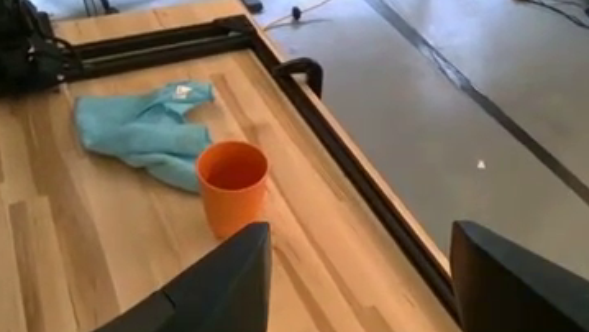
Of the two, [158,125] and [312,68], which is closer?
[158,125]

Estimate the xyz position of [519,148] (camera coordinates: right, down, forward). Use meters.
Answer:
(0.956, -0.074, 2.217)

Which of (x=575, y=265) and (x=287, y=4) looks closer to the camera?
(x=575, y=265)

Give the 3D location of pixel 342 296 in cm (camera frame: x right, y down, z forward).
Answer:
(5.3, 14.4, 59.1)

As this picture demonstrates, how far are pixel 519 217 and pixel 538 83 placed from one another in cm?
97.4

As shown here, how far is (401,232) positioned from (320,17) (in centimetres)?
238.4

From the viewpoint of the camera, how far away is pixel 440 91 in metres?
2.47

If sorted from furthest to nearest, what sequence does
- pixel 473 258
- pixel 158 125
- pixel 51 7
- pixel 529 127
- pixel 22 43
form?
pixel 51 7 > pixel 529 127 > pixel 22 43 > pixel 158 125 > pixel 473 258

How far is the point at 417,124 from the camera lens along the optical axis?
228.3 centimetres

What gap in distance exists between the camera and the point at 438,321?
579 millimetres

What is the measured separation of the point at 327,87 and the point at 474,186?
2.627ft

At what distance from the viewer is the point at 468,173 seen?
208.4 centimetres

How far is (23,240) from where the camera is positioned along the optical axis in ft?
2.01

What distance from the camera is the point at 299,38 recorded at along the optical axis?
270.2 centimetres

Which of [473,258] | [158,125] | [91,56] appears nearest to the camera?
[473,258]

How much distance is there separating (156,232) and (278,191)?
0.525 feet

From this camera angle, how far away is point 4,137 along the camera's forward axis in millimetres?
728

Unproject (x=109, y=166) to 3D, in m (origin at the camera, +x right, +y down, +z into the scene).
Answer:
(-0.241, 0.001, 0.705)

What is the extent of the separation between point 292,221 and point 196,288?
0.59m

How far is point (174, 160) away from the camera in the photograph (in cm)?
67.5

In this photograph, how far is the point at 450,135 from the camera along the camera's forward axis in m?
2.25

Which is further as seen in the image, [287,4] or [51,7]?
[287,4]

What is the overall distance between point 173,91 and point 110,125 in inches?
3.99
